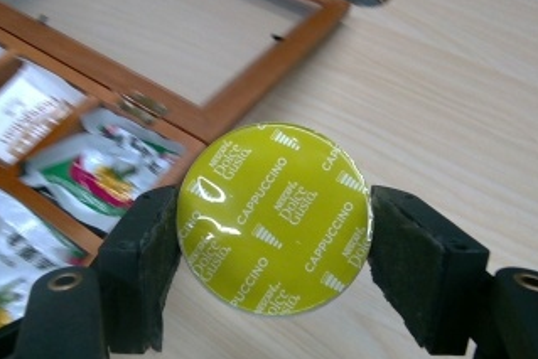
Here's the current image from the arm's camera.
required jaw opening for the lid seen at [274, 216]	5cm.
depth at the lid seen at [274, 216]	9cm.
